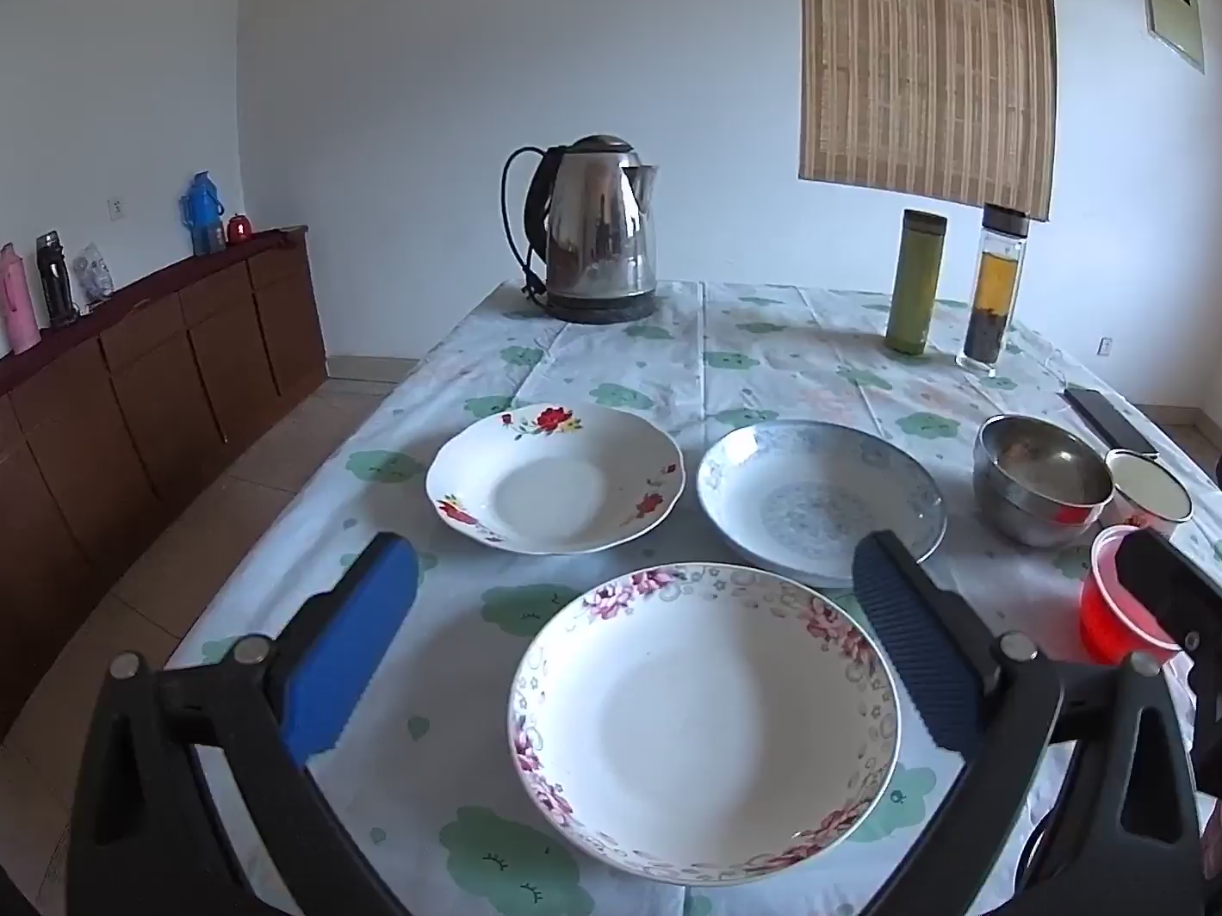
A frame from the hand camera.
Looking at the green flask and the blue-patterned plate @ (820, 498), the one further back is the green flask.
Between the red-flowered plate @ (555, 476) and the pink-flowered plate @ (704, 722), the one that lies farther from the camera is the red-flowered plate.
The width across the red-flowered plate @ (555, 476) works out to 17.9 centimetres.
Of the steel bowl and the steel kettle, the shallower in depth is the steel bowl.
